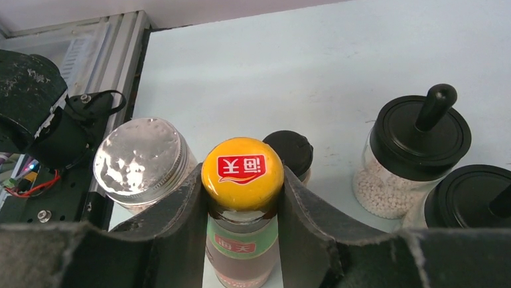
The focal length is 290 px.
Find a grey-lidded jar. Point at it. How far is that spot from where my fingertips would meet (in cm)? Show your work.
Where the fingertips would meet: pixel (243, 170), depth ≈ 14.9 cm
Grey-lidded jar: pixel (138, 157), depth ≈ 17.3 cm
Forward = object depth - fingertip depth = 17.3 - 14.9 = 2.4 cm
Right of the fingertips ≈ -6.4 cm
Down from the fingertips ≈ -0.5 cm
Total distance = √(forward² + right² + down²) = √(2.4² + (-6.4)² + (-0.5)²) = 6.9 cm
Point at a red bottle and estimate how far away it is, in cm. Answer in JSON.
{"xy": [241, 247], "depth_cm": 13.7}
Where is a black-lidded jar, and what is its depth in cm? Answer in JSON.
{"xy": [417, 151], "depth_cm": 19.4}
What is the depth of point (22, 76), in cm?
26.2
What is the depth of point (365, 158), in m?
0.25
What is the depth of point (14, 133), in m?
0.26
